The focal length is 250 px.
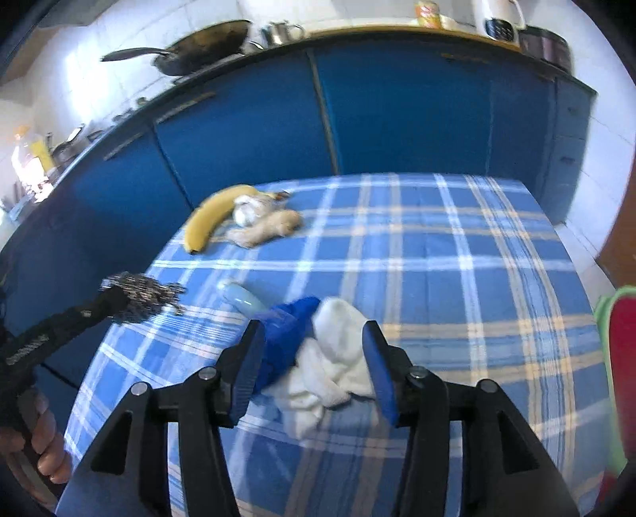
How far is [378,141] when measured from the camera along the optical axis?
1.663 ft

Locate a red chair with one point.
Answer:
(620, 358)

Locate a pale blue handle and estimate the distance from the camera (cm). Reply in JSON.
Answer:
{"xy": [245, 298], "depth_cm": 19.9}

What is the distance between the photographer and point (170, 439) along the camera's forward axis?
13.3 centimetres

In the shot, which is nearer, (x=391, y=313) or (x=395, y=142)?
(x=391, y=313)

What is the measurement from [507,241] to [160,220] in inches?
28.92

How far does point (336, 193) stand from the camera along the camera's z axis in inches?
12.59

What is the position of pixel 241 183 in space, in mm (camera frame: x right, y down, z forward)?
(-178, -191, 543)

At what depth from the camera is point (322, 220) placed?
28.3cm

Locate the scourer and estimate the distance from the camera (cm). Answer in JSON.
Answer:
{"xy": [139, 296], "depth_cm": 15.1}

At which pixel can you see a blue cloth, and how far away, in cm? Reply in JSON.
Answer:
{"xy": [288, 330], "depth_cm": 14.7}

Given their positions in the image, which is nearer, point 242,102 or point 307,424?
point 307,424

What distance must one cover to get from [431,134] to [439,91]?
0.388 ft

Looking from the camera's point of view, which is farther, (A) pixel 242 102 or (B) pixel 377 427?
(A) pixel 242 102

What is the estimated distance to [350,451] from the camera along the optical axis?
4.57 inches

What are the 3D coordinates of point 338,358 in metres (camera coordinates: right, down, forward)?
(0.013, 0.056, 0.135)

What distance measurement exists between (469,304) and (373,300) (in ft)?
0.263

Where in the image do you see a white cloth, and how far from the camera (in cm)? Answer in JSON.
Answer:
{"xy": [334, 358], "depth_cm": 13.5}

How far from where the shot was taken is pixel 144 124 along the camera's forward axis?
389mm

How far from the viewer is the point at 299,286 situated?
222 millimetres

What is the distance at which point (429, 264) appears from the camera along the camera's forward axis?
0.203 m

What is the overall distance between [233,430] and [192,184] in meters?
0.550
